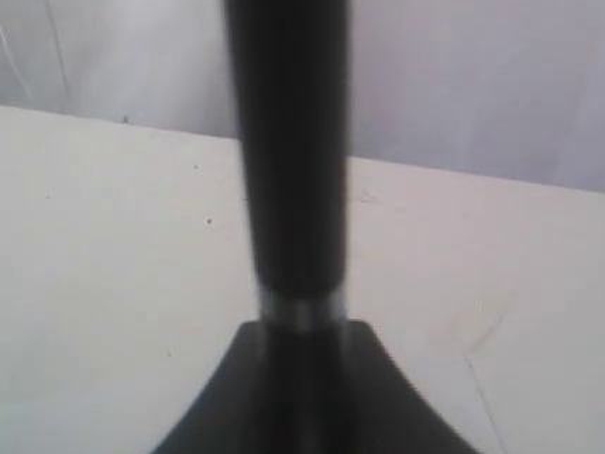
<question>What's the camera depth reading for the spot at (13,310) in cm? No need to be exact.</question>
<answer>approx. 37 cm</answer>
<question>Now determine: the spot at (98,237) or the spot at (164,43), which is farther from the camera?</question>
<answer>the spot at (164,43)</answer>
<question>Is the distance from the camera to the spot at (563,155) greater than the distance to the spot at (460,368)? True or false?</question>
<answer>true</answer>
